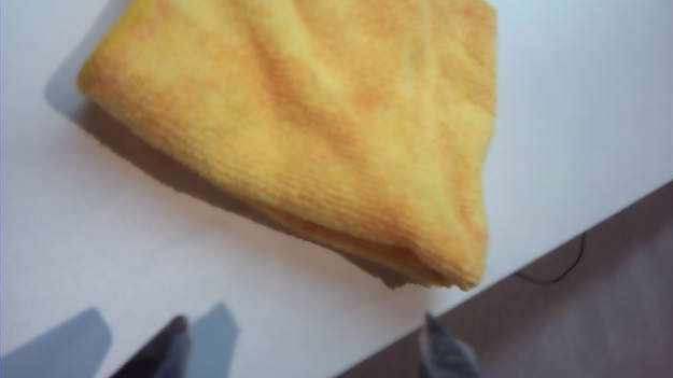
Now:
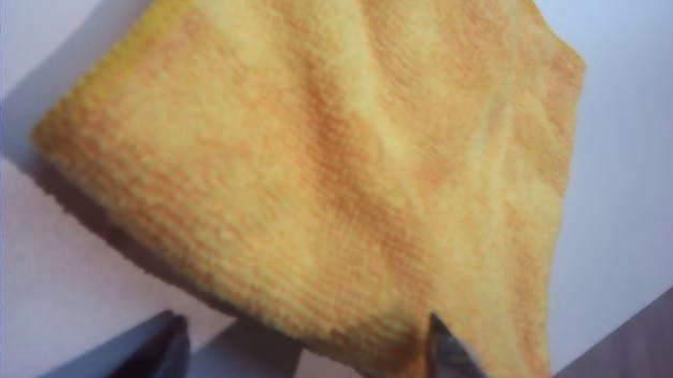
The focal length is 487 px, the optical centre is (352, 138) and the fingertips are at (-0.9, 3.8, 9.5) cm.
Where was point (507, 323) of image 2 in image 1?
[445, 200]
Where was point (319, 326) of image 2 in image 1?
[289, 193]
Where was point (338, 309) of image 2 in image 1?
[301, 184]
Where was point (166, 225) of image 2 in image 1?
[168, 127]
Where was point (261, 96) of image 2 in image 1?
[220, 51]
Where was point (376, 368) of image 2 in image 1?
[335, 219]
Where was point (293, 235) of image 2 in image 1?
[259, 136]
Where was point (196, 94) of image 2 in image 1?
[174, 49]
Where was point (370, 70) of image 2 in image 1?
[300, 29]
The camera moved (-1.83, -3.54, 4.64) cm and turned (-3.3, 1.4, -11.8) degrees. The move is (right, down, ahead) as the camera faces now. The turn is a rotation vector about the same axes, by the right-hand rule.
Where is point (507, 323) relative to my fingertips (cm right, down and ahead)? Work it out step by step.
Match in image 1: (445, 200)
Lens distortion: small
With the camera's turn undone = (445, 200) rotated by (3.3, -1.4, 11.8) degrees = (421, 188)
Disparity in y = 188 - 323 = -135 px
Pixels from centre = 188 - 138 = 50 px
Depth = (focal length * move down - pixels from centre * move ahead) / disparity = (487 * (-3.54) - 50 * 4.64) / (-135) = (-1723.98 - 232) / (-135) = -1955.98 / (-135) = 14.5 cm
Right of the camera = (x - centre x) * depth / focal length = (507 - 352) * 14.5 / 487 = 4.6 cm
Down from the camera = (y - centre y) * depth / focal length = (323 - 138) * 14.5 / 487 = 5.5 cm
Offset = (right, down, depth) - fingertips = (4.6, 5.5, 14.5) - (-0.9, 3.8, 9.5) = (5.5, 1.7, 5.0) cm
Between the fingers? no
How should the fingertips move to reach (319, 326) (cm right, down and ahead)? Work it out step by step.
Match in image 1: (289, 193)
Lens distortion: small
With the camera's turn undone = (289, 193) rotated by (3.3, -1.4, 11.8) degrees = (270, 150)
Disparity in y = 150 - 326 = -176 px
Pixels from centre = 150 - 138 = 12 px
Depth = (focal length * move down - pixels from centre * move ahead) / disparity = (487 * (-3.54) - 12 * 4.64) / (-176) = (-1723.98 - 55.68) / (-176) = -1779.66 / (-176) = 10.1 cm
Right of the camera = (x - centre x) * depth / focal length = (319 - 352) * 10.1 / 487 = -0.7 cm
Down from the camera = (y - centre y) * depth / focal length = (326 - 138) * 10.1 / 487 = 3.9 cm
Offset = (right, down, depth) - fingertips = (-0.7, 3.9, 10.1) - (-0.9, 3.8, 9.5) = (0.2, 0.1, 0.6) cm
Between the fingers? yes
